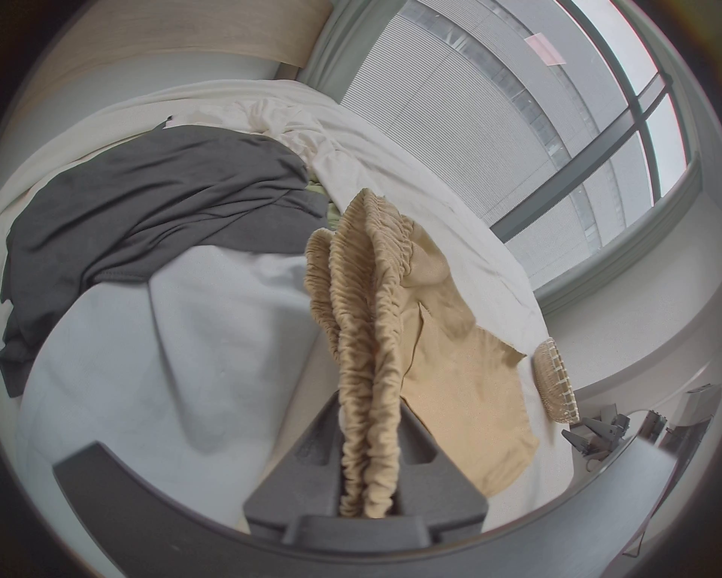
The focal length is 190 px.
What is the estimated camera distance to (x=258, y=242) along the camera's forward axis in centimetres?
14.4

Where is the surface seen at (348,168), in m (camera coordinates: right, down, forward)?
(-0.020, -0.190, 0.276)

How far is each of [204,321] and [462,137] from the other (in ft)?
4.456

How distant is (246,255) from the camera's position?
0.451 ft

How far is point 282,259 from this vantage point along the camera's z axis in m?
0.154

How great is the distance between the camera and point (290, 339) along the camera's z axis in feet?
0.451

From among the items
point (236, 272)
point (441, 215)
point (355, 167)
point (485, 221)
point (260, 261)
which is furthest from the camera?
point (485, 221)

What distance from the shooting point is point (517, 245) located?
1.226 metres

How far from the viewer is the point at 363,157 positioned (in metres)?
0.417

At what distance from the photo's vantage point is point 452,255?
0.413 metres

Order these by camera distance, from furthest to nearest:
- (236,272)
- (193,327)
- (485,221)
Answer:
(485,221) > (236,272) > (193,327)

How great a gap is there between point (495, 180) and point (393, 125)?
28.71 inches

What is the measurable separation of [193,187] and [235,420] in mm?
168

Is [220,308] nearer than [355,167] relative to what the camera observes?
Yes

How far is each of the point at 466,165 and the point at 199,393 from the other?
4.659 feet

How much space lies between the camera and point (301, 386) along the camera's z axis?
136mm

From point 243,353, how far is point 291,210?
0.135m

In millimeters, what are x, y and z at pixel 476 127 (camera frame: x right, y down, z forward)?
(653, -921, 801)

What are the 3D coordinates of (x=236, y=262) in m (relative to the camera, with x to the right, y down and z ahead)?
(-0.093, -0.020, 0.129)

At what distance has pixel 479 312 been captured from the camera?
1.174ft

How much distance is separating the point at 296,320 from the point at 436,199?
609mm

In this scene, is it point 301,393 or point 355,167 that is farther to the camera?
point 355,167

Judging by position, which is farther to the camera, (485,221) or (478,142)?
(485,221)
